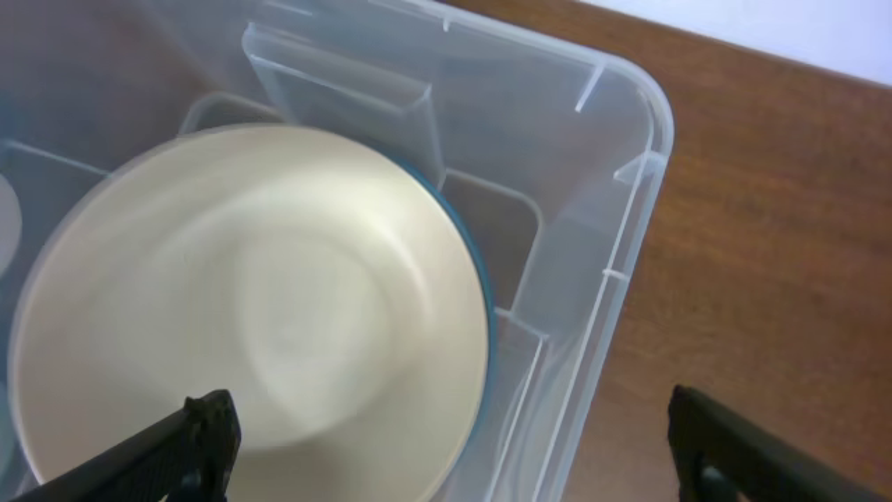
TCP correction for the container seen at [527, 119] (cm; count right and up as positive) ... 3.7, 4.0
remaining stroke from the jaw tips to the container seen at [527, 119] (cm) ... 13.5
